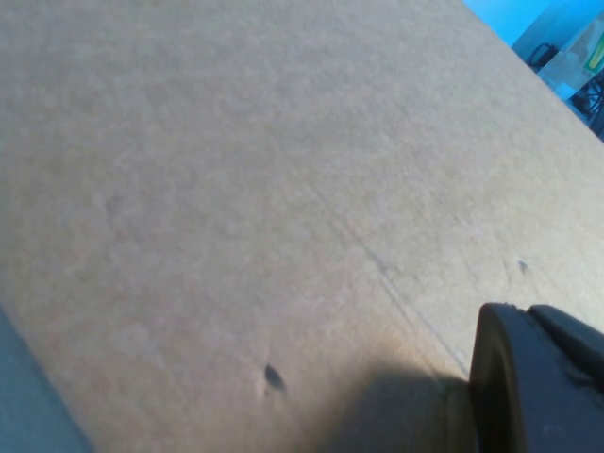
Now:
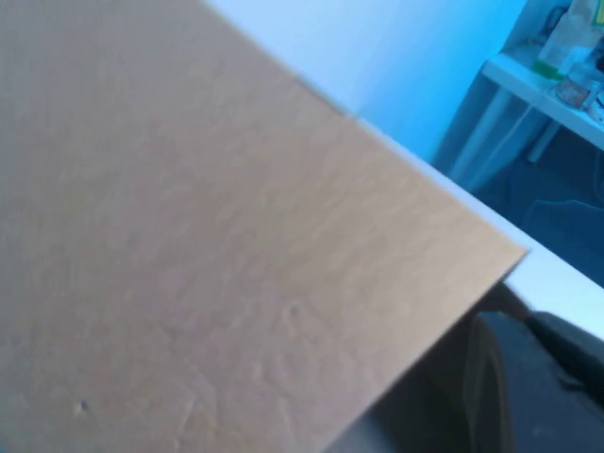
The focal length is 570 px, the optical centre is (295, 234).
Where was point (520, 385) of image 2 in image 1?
on the gripper
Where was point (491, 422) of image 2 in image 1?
on the gripper
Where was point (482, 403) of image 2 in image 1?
on the gripper
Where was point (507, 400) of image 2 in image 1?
on the gripper
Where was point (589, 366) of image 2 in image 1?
on the gripper
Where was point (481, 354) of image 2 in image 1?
on the gripper
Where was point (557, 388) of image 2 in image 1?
on the gripper
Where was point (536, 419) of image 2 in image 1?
on the gripper
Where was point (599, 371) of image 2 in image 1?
on the gripper
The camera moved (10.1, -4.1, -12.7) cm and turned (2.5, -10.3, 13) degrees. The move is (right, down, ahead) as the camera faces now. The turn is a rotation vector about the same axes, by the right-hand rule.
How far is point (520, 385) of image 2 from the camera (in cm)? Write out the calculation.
Match in image 1: it moves with the camera, so can't triangulate
Estimated depth ≈ 8.5 cm
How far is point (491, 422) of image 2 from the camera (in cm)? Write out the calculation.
Match in image 1: it moves with the camera, so can't triangulate
Estimated depth ≈ 10.0 cm
